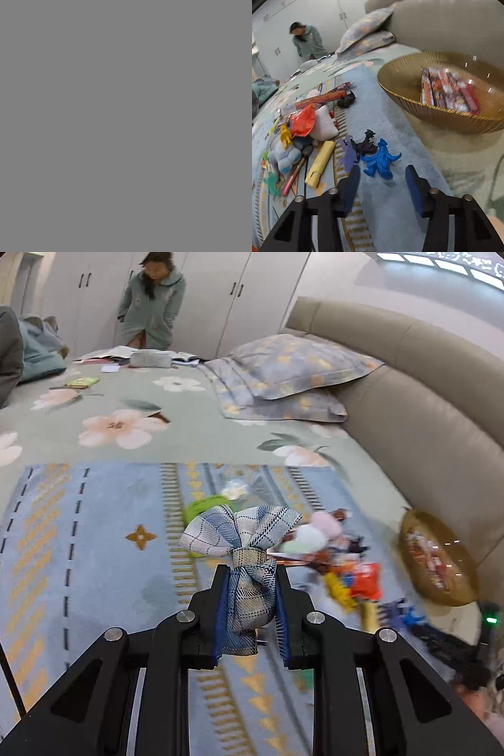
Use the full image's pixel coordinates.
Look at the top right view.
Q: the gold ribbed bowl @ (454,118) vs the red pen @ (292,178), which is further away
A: The red pen is further.
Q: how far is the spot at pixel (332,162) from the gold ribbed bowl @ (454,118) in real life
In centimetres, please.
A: That's roughly 16.5 cm.
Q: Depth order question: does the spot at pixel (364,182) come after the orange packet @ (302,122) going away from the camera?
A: No
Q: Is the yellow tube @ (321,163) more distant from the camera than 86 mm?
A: Yes
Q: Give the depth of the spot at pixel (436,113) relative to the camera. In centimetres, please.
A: It's about 9.6 cm away.
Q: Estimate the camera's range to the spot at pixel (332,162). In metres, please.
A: It's 0.163 m away.
